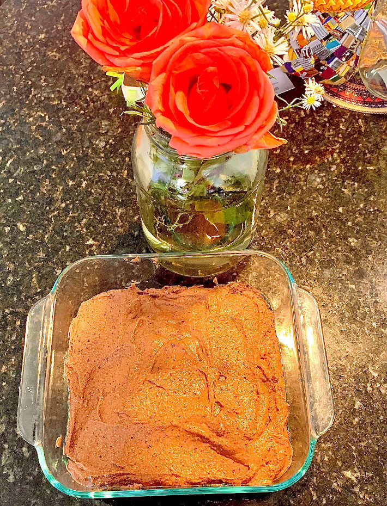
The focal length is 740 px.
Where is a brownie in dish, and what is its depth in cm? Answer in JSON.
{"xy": [175, 388], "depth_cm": 63.5}
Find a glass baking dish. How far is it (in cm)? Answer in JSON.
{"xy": [155, 274], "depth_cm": 70.2}
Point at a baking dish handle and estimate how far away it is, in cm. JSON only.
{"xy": [314, 364], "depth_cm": 65.4}
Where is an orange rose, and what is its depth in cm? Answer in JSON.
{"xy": [214, 92], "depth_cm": 49.6}
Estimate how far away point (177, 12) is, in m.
0.490
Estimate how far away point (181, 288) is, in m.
0.692
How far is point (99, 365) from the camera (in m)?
0.650
